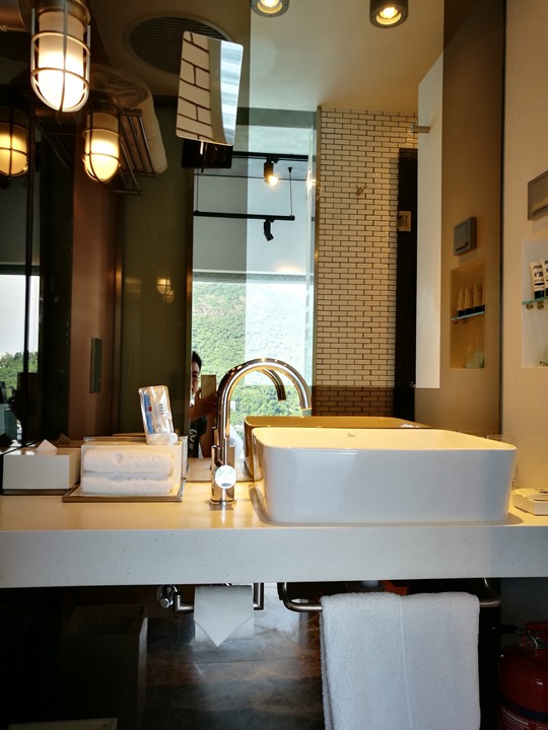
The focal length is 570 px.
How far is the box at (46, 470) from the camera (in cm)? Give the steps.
Edges: (2, 471), (80, 470)
Real span ≈ 17.2 cm
Span in pixels = √((80 - 2)² + (471 - 470)²) = 78 px
Distance = focal length · real span / span in pixels = 570 · 17.2 / 78 = 125.7 cm
